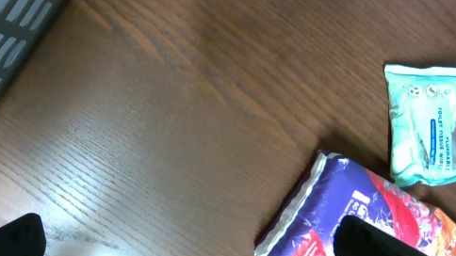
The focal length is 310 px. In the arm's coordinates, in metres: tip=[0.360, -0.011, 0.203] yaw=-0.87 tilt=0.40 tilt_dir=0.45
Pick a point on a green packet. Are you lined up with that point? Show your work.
Green packet: pixel (431, 91)
Spot straight below the gripper: (164, 143)
Error right in the image ≈ 0.255 m
Error up in the image ≈ 0.053 m
Image right, in the arm's axes = (cos(yaw), sin(yaw)) = (cos(-0.87), sin(-0.87)) = (0.645, -0.764)
Image up, in the arm's axes = (-sin(yaw), cos(yaw)) = (0.764, 0.645)
Move = error right × image right + error up × image up = 0.255 × (0.645, -0.764) + 0.053 × (0.764, 0.645) = (0.205, -0.161) m
New position = tip + move = (0.360, -0.011) + (0.205, -0.161) = (0.565, -0.172) m
Length of the move = √(0.205² + (-0.161)²) = 0.261 m
Lined up (within 0.02 m)? 0.261 ≥ 0.02, so no
